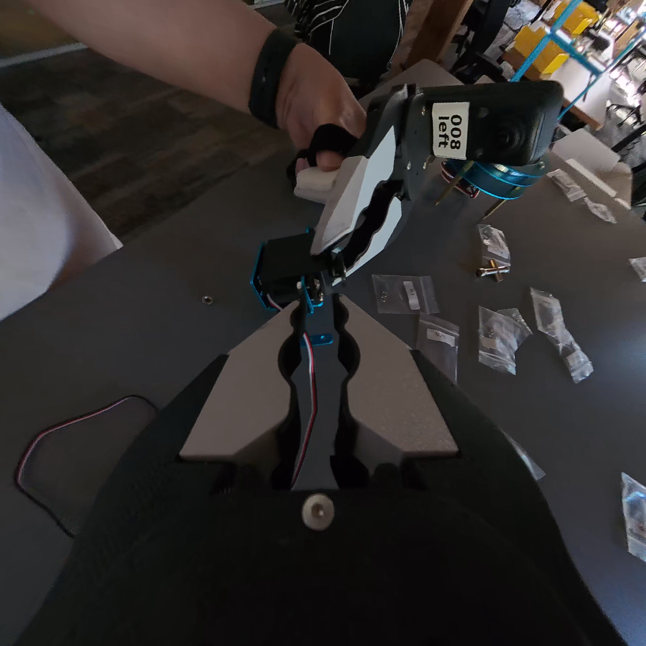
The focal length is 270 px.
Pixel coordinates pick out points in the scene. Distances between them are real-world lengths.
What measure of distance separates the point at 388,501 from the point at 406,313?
0.700 feet

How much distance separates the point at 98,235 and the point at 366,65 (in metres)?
1.88

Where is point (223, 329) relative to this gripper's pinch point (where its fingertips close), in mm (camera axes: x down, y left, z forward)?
(18, 69, 41)

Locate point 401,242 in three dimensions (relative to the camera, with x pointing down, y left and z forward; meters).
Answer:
(-0.085, -0.083, 0.285)

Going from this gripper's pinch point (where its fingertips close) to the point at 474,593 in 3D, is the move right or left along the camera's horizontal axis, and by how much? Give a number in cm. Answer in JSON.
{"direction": "right", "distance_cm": 2.4}

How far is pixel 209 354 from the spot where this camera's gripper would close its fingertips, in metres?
0.09

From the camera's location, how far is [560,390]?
0.883 ft

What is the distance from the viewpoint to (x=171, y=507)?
5.4cm

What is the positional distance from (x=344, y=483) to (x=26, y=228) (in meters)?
0.24

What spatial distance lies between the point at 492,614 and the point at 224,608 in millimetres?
39

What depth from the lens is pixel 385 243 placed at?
0.21m

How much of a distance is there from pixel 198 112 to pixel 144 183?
2.253 feet

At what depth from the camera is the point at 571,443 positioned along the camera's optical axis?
247 mm

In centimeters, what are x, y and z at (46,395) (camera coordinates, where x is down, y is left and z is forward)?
(4.0, 15.3, 15.0)

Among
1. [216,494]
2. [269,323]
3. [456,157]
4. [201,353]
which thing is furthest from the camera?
[456,157]

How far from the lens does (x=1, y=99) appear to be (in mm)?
1318

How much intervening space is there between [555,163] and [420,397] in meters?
0.64

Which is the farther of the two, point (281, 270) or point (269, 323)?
point (281, 270)

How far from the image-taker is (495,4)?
1.88m

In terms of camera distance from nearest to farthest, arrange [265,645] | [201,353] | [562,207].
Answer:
[265,645] < [201,353] < [562,207]

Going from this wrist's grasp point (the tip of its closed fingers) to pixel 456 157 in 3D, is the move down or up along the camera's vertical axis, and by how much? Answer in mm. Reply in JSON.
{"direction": "up", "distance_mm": 121}

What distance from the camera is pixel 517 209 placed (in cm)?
38.0

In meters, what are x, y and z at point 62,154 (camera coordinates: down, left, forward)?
(-0.805, 1.244, 1.295)

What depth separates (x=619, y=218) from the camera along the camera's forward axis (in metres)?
0.47

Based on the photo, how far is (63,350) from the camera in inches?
6.33
